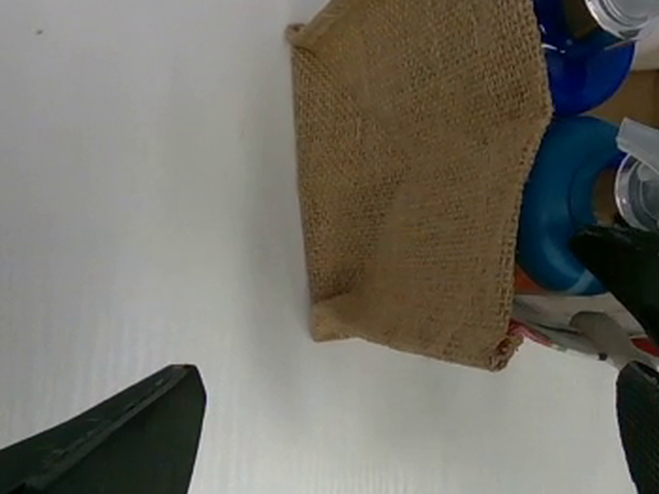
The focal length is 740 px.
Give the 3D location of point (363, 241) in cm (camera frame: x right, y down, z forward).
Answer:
(1.4, -0.2, 30.4)

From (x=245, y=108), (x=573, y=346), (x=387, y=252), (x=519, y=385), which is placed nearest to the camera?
(x=573, y=346)

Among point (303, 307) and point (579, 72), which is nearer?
point (579, 72)

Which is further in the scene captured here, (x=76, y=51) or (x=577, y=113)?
(x=76, y=51)

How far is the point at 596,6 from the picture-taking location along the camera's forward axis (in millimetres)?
193

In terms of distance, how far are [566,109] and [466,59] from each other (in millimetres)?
34

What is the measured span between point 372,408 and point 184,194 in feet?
0.418

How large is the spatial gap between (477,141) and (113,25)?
16.9cm

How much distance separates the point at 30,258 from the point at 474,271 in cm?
17.9

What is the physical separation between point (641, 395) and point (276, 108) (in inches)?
9.25

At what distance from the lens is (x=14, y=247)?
0.294m

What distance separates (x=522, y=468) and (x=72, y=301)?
0.228 metres

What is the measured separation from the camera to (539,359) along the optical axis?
0.368 m

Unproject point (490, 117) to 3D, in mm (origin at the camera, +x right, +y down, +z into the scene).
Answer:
(48, -38, 215)

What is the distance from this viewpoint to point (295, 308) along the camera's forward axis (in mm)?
328

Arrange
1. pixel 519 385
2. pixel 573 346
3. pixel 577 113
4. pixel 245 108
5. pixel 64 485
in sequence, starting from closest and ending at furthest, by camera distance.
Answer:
pixel 64 485 → pixel 573 346 → pixel 577 113 → pixel 245 108 → pixel 519 385

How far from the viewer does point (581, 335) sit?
0.707 feet

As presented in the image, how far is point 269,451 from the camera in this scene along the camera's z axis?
320mm

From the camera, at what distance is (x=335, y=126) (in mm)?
312

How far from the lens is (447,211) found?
23.7cm

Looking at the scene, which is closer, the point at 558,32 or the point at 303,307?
the point at 558,32

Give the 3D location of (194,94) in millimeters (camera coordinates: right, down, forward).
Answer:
(-56, -64, 320)

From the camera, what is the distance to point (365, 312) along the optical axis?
0.951 ft
